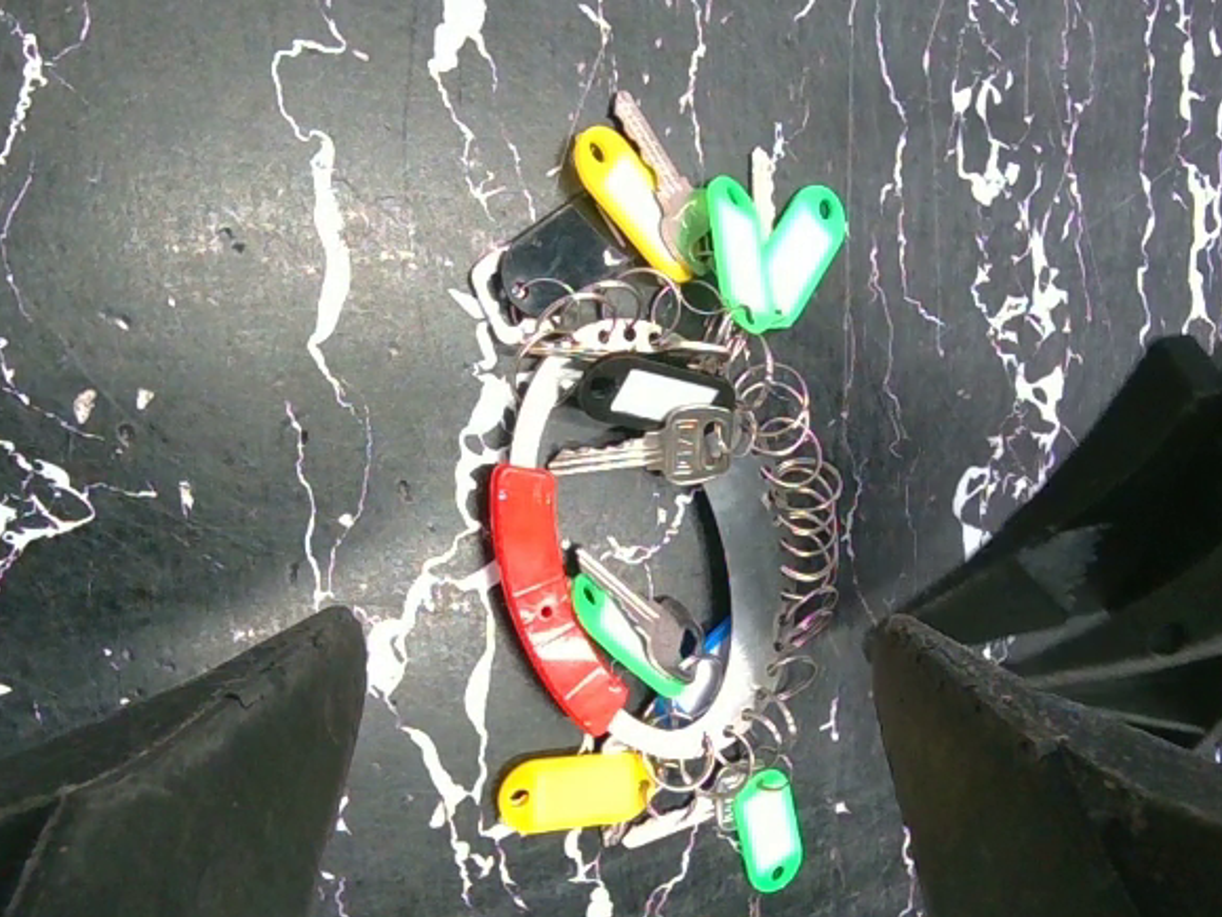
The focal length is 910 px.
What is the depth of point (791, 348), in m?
0.29
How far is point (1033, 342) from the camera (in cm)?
33.9
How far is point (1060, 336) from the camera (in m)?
0.34
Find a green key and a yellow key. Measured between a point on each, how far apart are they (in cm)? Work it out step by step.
Green key: at (599, 616), depth ≈ 25.3 cm
Yellow key: at (563, 791), depth ≈ 26.2 cm
Difference across the image ≈ 5.2 cm
Depth difference = 26.2 − 25.3 = 0.9 cm
Distance = √(difference across the image² + depth difference²) = √(5.2² + 0.9²) = 5.3 cm
